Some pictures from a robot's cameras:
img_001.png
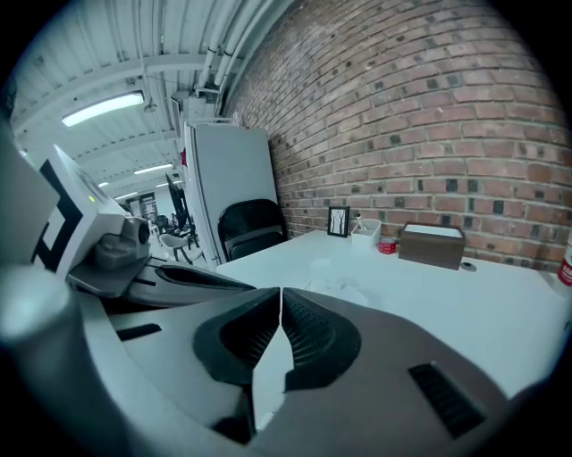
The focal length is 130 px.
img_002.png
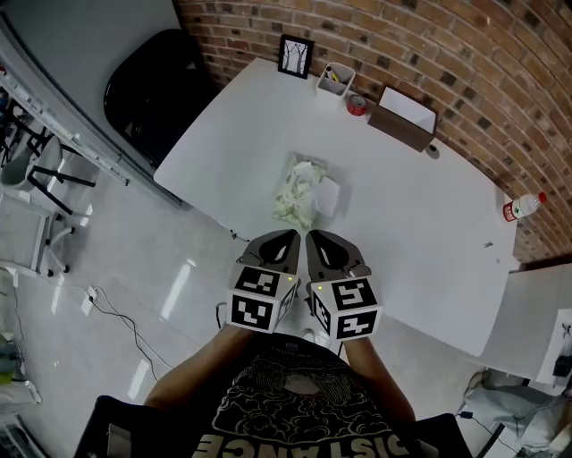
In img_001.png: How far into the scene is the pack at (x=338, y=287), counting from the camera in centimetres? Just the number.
23.5

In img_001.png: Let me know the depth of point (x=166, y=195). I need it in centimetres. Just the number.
351.4

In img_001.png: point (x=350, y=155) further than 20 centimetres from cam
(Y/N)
Y

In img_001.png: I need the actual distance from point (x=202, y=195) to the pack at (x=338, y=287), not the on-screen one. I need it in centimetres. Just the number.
78.6

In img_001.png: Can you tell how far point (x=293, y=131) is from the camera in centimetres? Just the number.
75.4

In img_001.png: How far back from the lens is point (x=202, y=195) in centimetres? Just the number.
68.9

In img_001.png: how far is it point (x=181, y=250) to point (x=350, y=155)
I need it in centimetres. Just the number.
179.6

